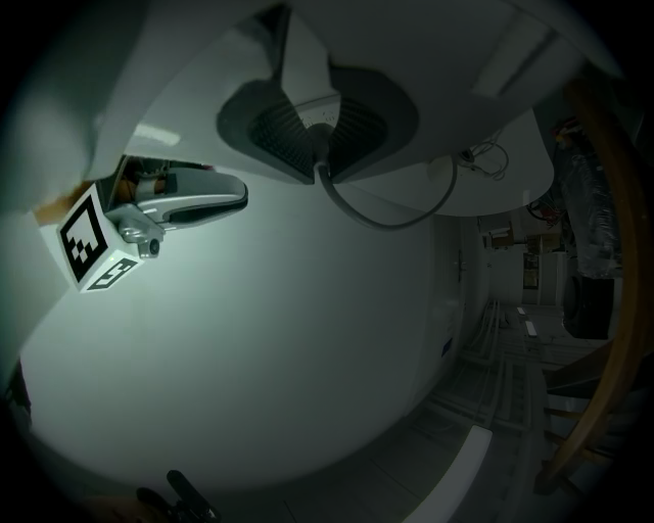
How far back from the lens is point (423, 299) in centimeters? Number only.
76.8
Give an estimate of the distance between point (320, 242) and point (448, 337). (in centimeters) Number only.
151.8
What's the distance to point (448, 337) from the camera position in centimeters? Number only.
110.4
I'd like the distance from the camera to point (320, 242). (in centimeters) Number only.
44.2
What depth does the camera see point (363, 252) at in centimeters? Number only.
53.0
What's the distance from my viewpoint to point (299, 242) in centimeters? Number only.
41.1
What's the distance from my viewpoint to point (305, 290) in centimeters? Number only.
41.5
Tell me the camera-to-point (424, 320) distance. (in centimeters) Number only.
78.7
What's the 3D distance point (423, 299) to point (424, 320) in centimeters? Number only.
13.8
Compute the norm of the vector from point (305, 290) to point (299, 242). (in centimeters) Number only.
13.2
